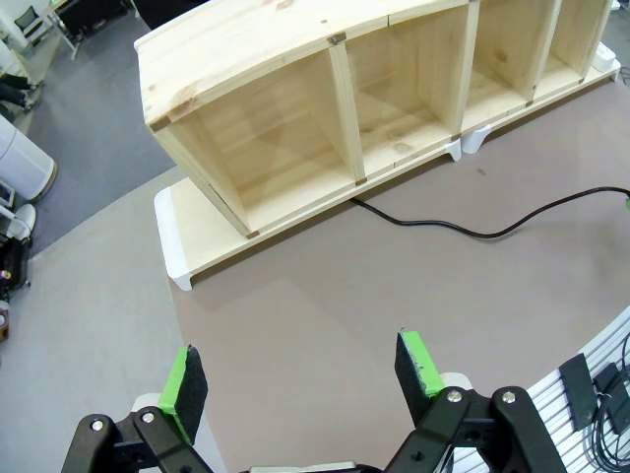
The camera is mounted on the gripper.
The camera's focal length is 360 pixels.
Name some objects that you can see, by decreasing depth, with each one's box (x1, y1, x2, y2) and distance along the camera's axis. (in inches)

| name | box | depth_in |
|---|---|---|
| white trash can | [0, 115, 56, 200] | 59.8 |
| wooden cubby shelf | [135, 0, 619, 274] | 23.9 |

